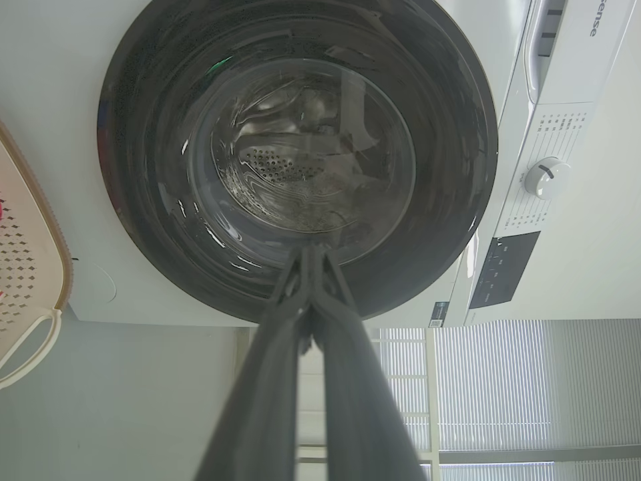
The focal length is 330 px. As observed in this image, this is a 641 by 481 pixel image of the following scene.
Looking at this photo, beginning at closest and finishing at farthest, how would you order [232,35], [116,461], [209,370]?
[232,35] → [116,461] → [209,370]

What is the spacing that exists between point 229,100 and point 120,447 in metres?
0.88

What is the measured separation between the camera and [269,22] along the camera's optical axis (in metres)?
0.33

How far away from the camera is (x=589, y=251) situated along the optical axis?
546mm

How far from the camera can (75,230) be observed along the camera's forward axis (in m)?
0.51

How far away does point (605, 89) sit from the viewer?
383 mm

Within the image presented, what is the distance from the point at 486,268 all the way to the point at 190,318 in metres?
0.54

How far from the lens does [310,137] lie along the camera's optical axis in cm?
46.1

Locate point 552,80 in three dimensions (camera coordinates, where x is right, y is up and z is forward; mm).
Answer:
(272, 188, 365)

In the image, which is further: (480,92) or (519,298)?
(519,298)

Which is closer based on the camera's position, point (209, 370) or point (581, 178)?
point (581, 178)

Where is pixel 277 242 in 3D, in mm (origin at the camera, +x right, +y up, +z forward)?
(-74, -3, 556)

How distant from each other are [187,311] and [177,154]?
312 millimetres

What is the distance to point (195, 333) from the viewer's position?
1200 mm

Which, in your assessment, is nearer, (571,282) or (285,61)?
(285,61)

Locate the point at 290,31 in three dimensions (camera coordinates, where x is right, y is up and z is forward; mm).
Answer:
(-33, 222, 336)

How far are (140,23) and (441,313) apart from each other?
59.6 cm

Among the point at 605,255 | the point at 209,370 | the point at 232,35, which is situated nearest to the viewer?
the point at 232,35

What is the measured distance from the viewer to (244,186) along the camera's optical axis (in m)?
0.51

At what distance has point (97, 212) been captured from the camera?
489mm

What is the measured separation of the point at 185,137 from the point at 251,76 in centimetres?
11.4

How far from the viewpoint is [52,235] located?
0.44m

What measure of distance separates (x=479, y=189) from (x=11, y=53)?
0.59 meters
